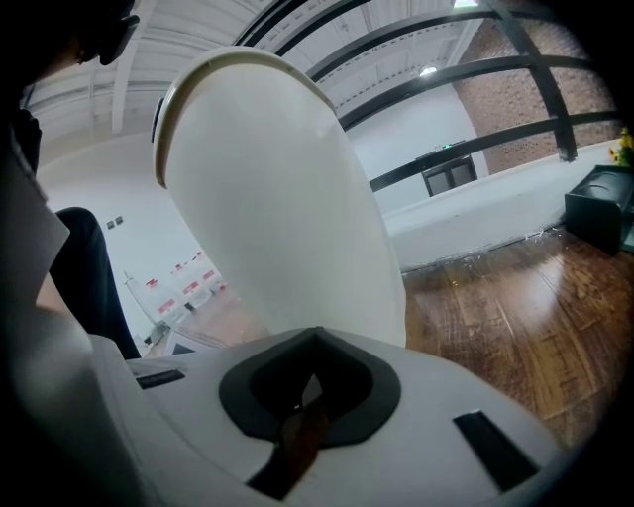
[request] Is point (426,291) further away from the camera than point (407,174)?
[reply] No
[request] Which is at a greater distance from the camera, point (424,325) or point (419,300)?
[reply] Point (419,300)
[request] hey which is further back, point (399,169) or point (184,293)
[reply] Point (184,293)
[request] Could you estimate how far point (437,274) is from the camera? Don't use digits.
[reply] Twenty-nine centimetres
